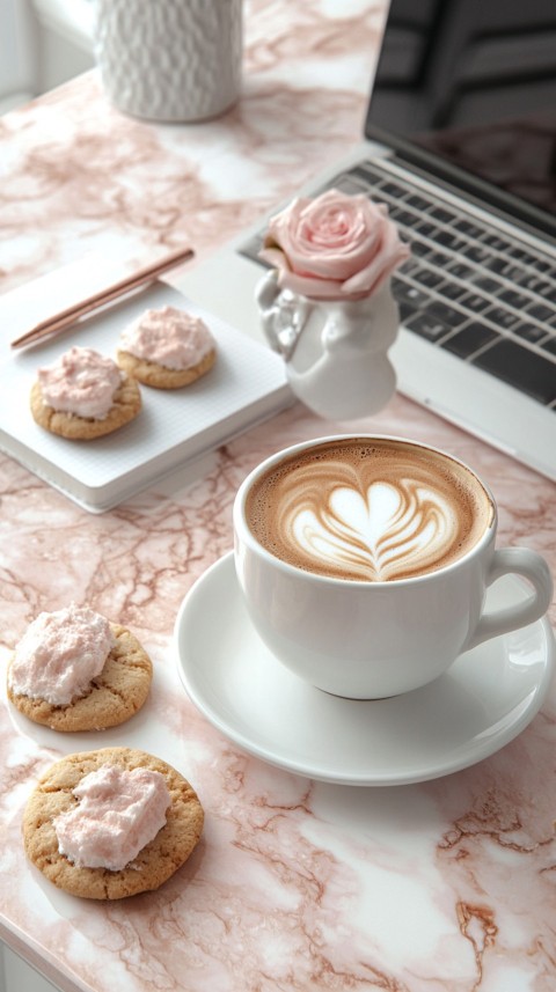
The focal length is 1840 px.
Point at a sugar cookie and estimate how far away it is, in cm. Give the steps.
Location: (144, 861)
Opposite edges: (23, 824), (202, 829)
Size in pixels = sqrt((202 - 23)^2 + (829 - 824)^2) = 179 px
True size ≈ 7.1 cm
Depth = focal length * true size / size in pixels = 1840 * 7.1 / 179 = 73.0 cm
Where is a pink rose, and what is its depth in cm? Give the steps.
Location: (334, 247)
Opposite edges: (263, 247), (408, 247)
Size in pixels = 408 - 263 = 145 px
True size ≈ 7.0 cm
Depth = focal length * true size / size in pixels = 1840 * 7.0 / 145 = 88.8 cm
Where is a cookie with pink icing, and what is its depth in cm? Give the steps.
Location: (111, 822)
Opposite edges: (23, 833), (202, 810)
Size in pixels = sqrt((202 - 23)^2 + (833 - 810)^2) = 180 px
True size ≈ 7.1 cm
Depth = focal length * true size / size in pixels = 1840 * 7.1 / 180 = 72.6 cm
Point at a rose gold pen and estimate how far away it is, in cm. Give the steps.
Location: (102, 296)
Opposite edges: (12, 345), (192, 250)
Size in pixels = sqrt((192 - 12)^2 + (345 - 250)^2) = 204 px
True size ≈ 10.7 cm
Depth = focal length * true size / size in pixels = 1840 * 10.7 / 204 = 96.5 cm
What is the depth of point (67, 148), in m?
1.149
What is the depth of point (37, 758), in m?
0.769
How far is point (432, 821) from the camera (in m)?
0.756
